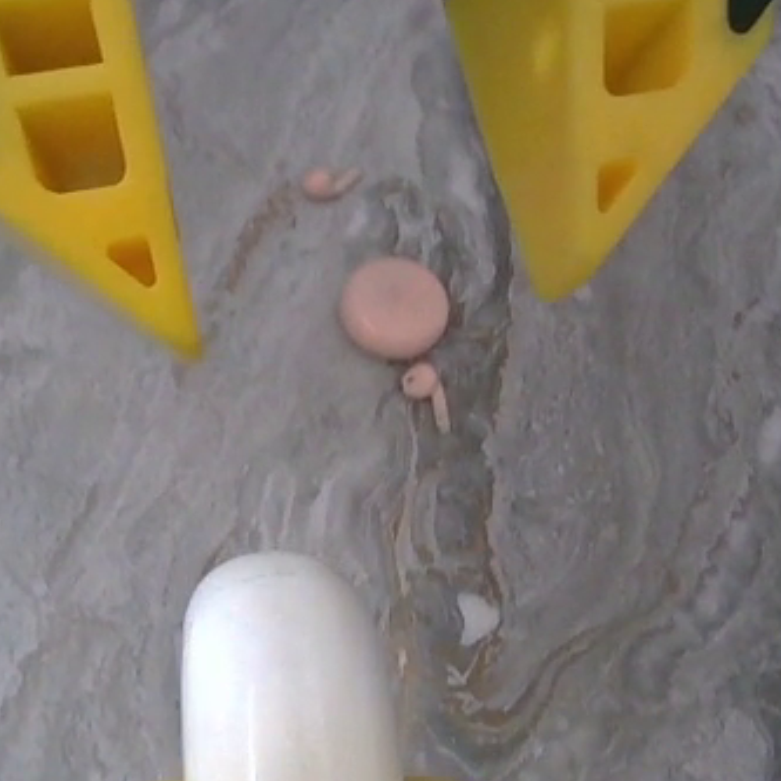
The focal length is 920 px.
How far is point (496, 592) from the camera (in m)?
0.388
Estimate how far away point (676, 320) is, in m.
0.453
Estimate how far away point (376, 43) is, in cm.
49.5
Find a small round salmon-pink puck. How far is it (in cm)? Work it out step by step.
Position in the image: (392, 308)
Edges: (341, 309), (449, 309)
Size in pixels = 449 - 341 = 108 px
Actual size: about 5.0 cm
Distance from the camera = focal length * actual size / size in pixels = 920 * 5.0 / 108 = 42.6 cm
